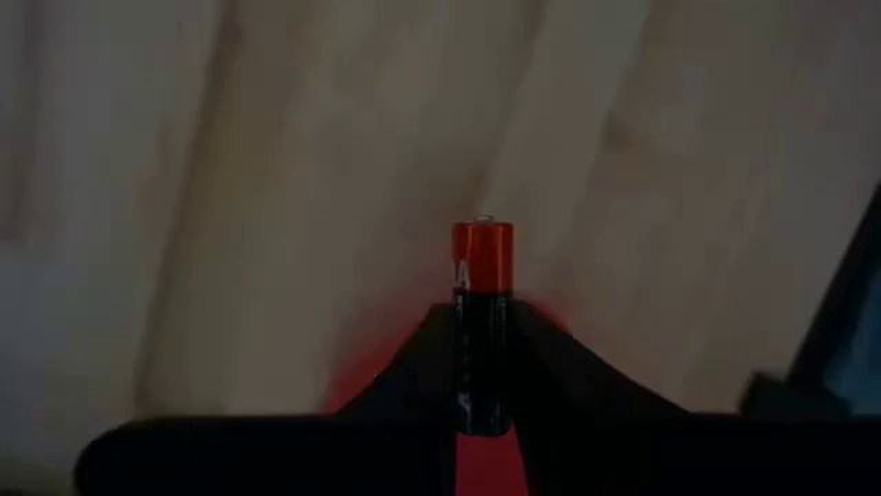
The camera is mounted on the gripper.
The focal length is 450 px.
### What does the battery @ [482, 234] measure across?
I'd put it at 1.1 centimeters.

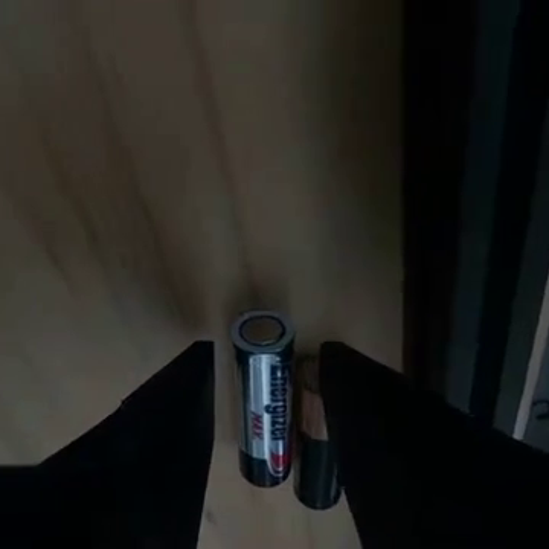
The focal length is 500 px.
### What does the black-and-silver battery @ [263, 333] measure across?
I'd put it at 1.1 centimeters.

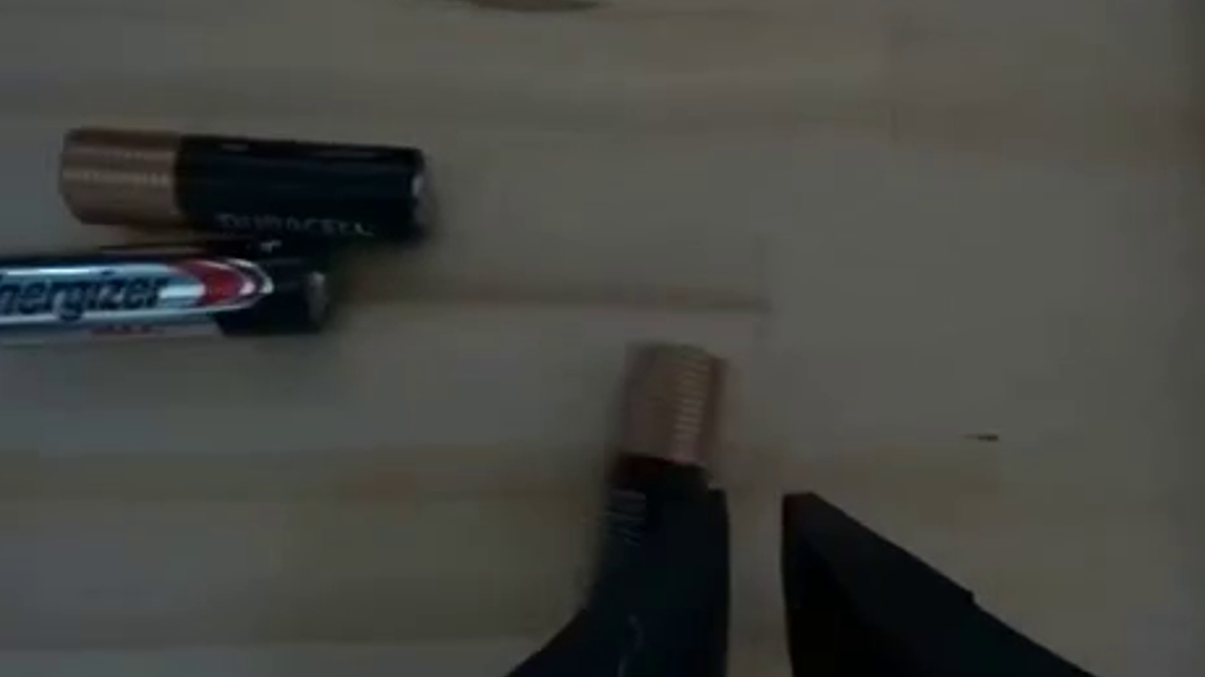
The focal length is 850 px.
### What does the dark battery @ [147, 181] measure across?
I'd put it at 1.3 centimeters.

